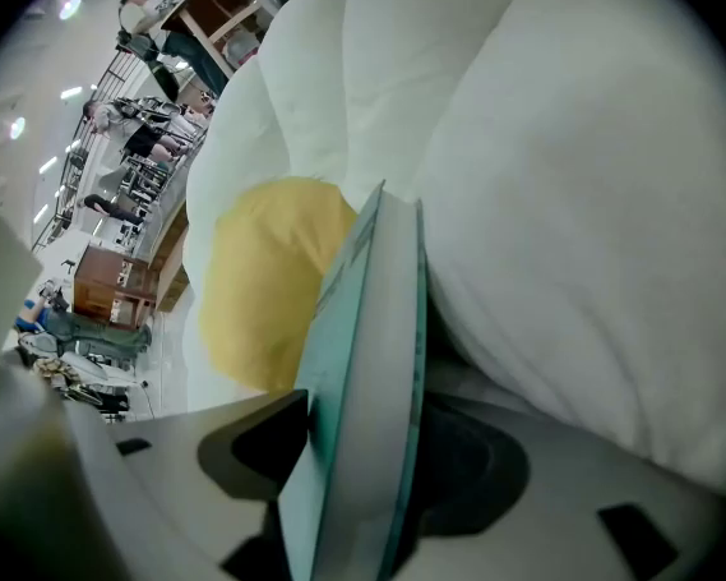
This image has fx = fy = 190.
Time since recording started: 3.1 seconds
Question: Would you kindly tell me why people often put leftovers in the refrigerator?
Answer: The cold slows the growth of bacteria, so the food stays safe to eat for longer.

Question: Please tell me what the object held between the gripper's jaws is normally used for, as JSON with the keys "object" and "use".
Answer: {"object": "book", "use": "reading"}

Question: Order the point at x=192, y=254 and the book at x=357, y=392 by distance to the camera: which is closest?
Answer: Comparing the point at x=192, y=254 and the book at x=357, y=392, the smaller distance from the camera belongs to the book at x=357, y=392.

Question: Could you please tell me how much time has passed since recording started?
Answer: 3.1 seconds

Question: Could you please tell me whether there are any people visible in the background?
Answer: Yes, there are people in the background.

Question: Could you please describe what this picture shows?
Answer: A gripper holds a teal-covered book beside a soft white flower-shaped cushion with a yellow center, with people and furniture in a large room in the background.

